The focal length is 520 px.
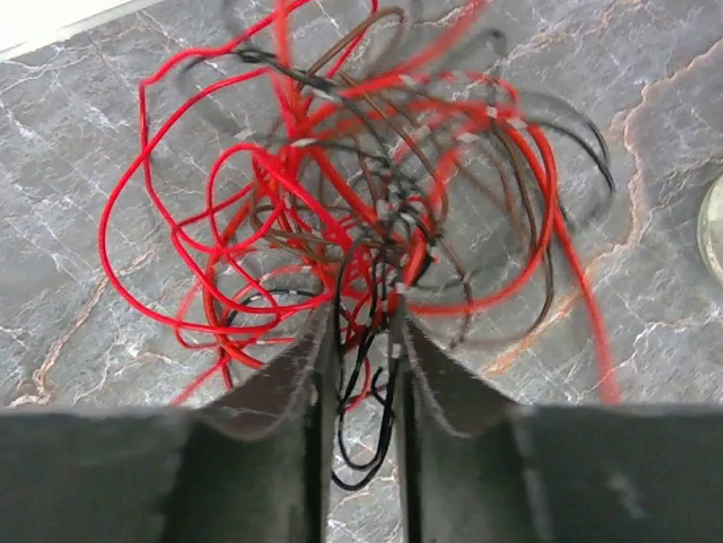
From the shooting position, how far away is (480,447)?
0.04 m

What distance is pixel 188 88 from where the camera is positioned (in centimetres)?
17.9

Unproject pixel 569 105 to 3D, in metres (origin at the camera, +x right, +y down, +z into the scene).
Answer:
(0.077, -0.061, 0.186)

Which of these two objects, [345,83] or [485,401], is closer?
[485,401]

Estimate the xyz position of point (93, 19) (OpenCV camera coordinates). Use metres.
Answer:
(-0.094, -0.089, 0.178)

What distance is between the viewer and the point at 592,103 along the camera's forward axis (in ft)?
0.61

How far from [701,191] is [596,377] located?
8.1 centimetres

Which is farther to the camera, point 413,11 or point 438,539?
point 413,11

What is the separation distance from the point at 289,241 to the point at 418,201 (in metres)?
0.05

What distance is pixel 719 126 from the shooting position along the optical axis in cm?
18.8

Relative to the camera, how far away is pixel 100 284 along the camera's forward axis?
0.18m

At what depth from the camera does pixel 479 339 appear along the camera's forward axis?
0.18 m

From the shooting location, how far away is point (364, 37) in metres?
0.18

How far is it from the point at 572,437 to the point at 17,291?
195 mm

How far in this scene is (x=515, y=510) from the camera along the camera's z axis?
34mm

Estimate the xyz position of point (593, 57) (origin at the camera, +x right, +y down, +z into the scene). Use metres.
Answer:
(0.087, -0.080, 0.186)

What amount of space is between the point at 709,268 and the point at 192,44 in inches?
8.11

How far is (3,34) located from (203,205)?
0.301 ft

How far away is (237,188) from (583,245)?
126 millimetres

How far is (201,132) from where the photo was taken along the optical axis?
18.0cm

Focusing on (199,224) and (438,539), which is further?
(199,224)
